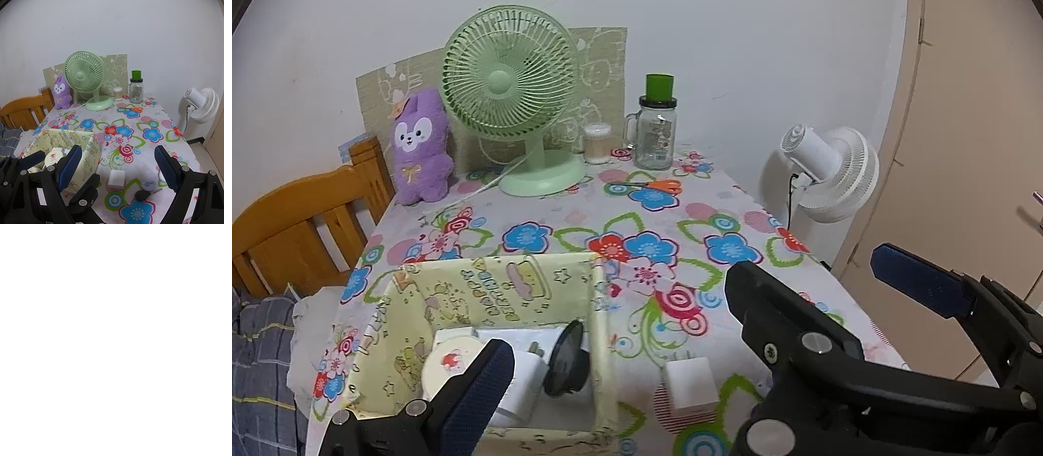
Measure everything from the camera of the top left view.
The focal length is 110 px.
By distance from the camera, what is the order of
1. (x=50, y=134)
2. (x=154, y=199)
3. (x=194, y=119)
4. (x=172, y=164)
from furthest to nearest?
(x=194, y=119) > (x=50, y=134) > (x=154, y=199) > (x=172, y=164)

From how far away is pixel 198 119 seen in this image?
0.542 meters

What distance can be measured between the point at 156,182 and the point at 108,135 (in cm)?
24.5

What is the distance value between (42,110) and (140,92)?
2.509 feet

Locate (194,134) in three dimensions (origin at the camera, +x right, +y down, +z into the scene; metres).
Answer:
(0.985, 0.255, 0.973)

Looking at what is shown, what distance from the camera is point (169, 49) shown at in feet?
1.787

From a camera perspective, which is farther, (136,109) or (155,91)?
(155,91)

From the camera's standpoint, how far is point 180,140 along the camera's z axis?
32.6cm

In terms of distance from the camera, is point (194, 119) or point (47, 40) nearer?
point (47, 40)

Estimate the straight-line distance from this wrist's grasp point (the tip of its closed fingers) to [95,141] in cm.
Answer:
16.0

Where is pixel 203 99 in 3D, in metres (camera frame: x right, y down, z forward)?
(0.618, -0.094, 0.522)

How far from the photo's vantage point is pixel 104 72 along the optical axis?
450 millimetres

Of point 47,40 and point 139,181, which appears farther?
point 47,40

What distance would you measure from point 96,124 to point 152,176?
0.322 meters

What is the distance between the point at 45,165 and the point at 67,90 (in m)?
0.476

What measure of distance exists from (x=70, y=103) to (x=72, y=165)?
0.689m

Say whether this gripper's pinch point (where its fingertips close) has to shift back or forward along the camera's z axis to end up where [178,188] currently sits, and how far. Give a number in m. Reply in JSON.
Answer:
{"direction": "back", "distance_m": 0.077}

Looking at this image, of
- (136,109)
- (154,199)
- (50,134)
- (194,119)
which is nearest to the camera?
(154,199)

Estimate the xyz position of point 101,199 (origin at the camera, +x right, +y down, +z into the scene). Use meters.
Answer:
(-0.030, 0.215, 0.195)

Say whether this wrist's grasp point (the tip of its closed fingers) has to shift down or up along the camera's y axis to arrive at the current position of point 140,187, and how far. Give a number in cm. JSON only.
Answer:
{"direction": "down", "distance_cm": 14.7}

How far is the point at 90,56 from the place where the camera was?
0.406 metres

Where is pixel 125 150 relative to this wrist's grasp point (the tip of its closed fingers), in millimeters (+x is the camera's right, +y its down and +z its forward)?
(33, 81, 196)

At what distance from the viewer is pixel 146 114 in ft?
1.622

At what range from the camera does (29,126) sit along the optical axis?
80.5 centimetres

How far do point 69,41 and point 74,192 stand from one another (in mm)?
749

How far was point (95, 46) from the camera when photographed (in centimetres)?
55.9

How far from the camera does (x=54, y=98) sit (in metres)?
0.625
